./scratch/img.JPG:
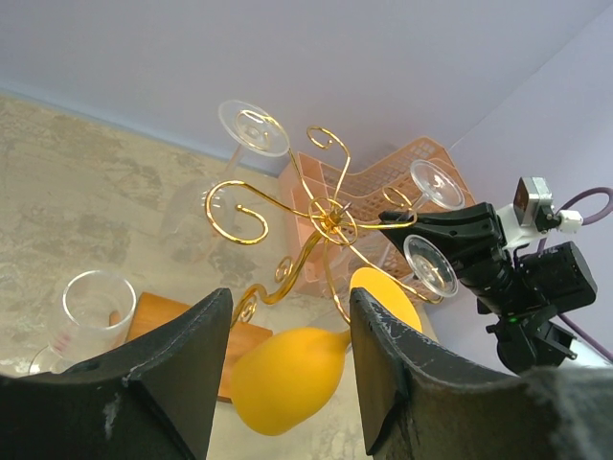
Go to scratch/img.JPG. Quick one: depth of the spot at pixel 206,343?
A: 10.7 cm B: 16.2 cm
A
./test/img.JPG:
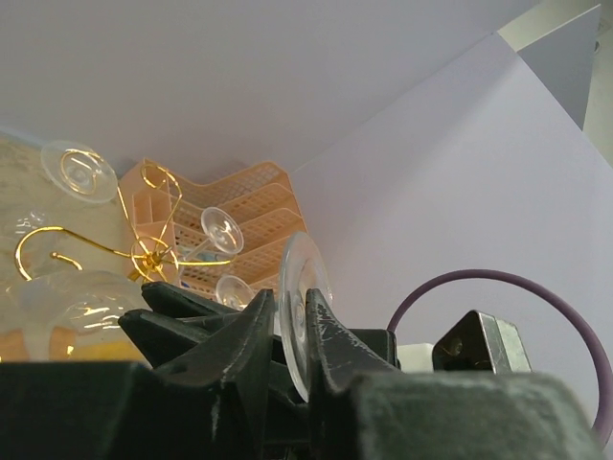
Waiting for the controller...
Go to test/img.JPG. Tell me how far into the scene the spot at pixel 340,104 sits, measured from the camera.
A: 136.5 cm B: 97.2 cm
B
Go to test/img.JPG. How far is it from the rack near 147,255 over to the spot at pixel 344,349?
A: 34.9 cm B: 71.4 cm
A
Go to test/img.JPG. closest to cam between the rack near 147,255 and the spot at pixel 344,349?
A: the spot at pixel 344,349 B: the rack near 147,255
A
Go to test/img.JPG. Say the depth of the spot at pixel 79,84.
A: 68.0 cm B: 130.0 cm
A
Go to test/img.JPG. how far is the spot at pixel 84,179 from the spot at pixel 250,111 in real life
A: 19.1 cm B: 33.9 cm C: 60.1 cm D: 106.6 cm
C
